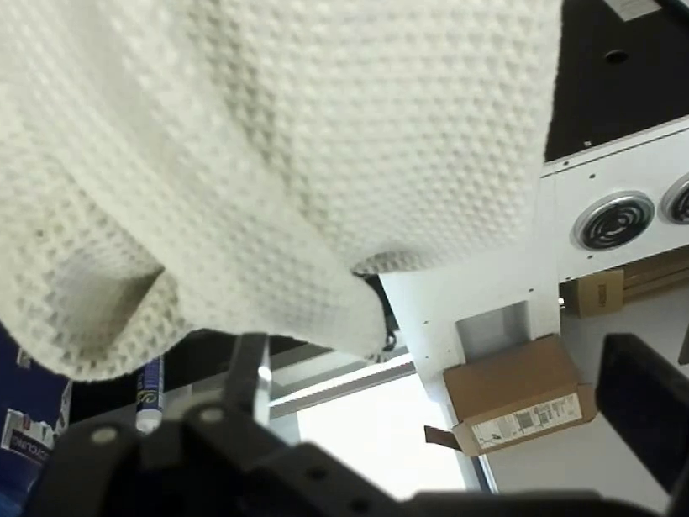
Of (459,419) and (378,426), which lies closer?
(459,419)

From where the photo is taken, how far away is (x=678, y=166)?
0.968 metres

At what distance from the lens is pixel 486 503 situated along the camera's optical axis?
0.306 feet

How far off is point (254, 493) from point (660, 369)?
0.311 feet

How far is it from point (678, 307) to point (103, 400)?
4.713 ft

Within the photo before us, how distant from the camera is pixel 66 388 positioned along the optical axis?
1391 mm

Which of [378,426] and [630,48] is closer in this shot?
[630,48]

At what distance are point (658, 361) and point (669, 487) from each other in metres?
0.027

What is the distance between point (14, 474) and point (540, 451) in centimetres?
107.4

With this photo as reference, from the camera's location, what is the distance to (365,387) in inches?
67.66

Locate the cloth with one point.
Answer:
(277, 140)

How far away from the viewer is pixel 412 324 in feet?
3.849

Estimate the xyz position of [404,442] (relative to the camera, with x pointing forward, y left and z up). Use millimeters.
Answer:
(1615, -156, -484)

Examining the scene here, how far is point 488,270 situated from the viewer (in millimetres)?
1097

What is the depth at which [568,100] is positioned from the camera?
3.353ft

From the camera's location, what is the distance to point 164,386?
66.33 inches

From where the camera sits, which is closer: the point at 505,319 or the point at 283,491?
the point at 283,491

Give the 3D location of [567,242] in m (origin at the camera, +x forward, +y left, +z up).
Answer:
(1.069, -0.377, 0.027)
